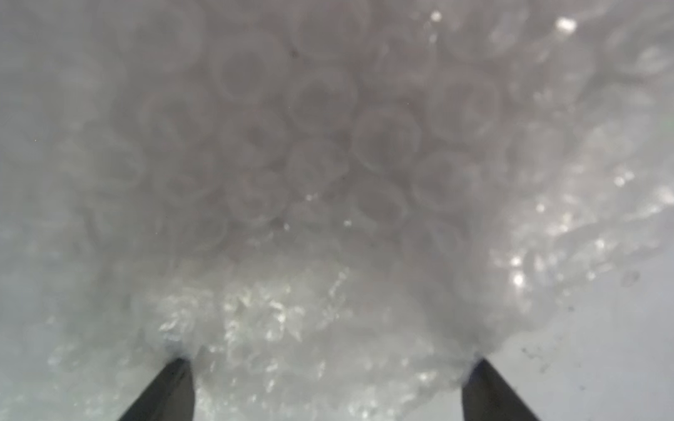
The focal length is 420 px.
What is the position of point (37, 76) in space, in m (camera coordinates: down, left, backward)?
(-0.017, 0.039, -0.053)

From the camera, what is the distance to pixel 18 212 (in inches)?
2.65

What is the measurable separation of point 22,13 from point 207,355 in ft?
0.21

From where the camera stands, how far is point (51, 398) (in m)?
0.10

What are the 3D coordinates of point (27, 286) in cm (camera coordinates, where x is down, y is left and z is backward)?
(1.2, 5.5, -7.8)

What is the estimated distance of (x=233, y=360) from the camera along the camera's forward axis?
0.09m

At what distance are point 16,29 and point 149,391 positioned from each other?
0.07m

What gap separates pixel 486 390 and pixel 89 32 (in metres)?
0.09

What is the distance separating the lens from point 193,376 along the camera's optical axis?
0.10 metres

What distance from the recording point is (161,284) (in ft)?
0.26

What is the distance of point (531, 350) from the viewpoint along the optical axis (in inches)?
3.63

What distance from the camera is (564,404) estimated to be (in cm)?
10.8

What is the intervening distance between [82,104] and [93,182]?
13 millimetres

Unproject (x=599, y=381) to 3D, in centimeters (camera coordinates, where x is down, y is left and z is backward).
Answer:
(3.5, -5.9, -10.1)

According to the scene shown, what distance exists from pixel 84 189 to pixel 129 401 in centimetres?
5.7

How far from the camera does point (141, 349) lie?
89 mm

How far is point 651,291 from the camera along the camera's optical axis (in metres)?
0.08
